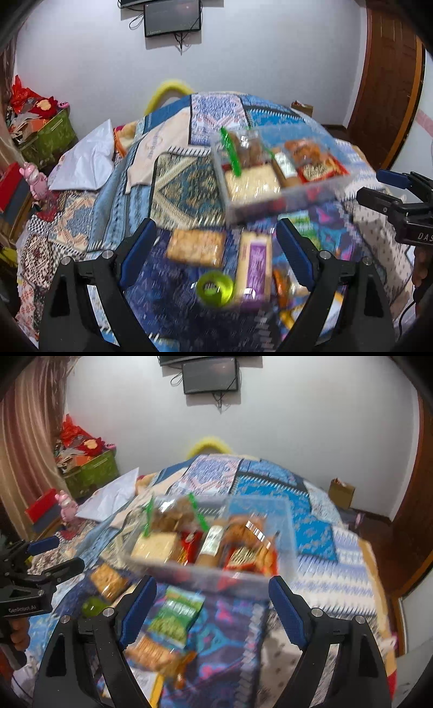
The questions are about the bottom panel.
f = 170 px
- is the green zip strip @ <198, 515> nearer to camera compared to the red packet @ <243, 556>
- no
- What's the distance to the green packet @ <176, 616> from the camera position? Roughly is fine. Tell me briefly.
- Seen from the camera, the green packet @ <176, 616> lies at a depth of 20cm.
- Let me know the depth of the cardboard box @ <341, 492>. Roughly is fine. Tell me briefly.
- The distance from the camera to the cardboard box @ <341, 492> is 92cm.
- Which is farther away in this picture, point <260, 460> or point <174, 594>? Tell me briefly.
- Seen from the camera, of point <260, 460> and point <174, 594> the further one is point <260, 460>.
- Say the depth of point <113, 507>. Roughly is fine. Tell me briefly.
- Along the camera's viewing axis, point <113, 507> is 75cm out.
